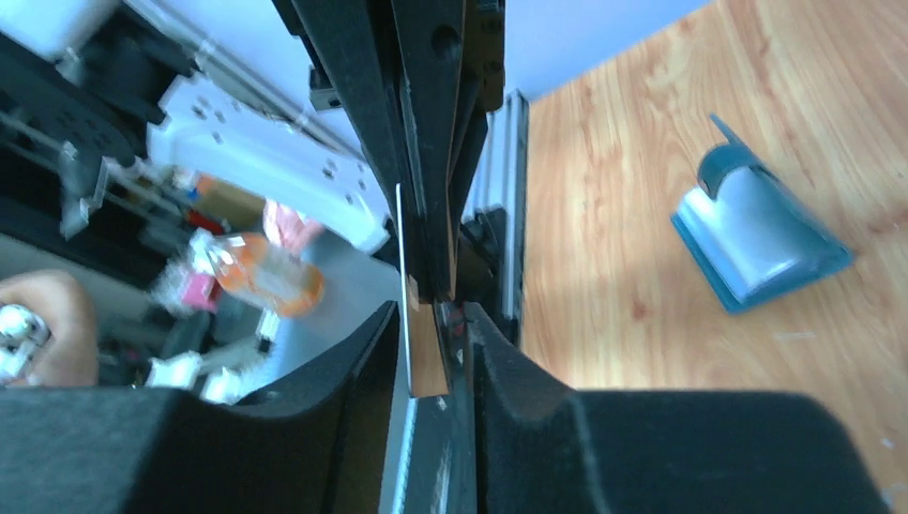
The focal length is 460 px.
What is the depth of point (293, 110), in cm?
72.1
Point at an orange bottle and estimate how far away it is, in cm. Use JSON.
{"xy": [262, 273], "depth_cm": 69.7}
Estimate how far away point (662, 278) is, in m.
0.374
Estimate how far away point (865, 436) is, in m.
0.248
